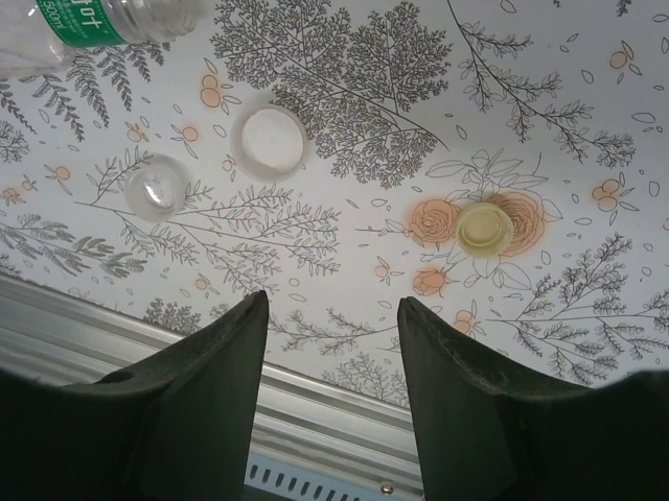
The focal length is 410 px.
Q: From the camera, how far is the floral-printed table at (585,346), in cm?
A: ~25.7 cm
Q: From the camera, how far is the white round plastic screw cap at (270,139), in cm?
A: ~22.2 cm
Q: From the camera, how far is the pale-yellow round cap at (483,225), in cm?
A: ~22.8 cm
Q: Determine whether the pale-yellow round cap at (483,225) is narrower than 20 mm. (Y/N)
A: N
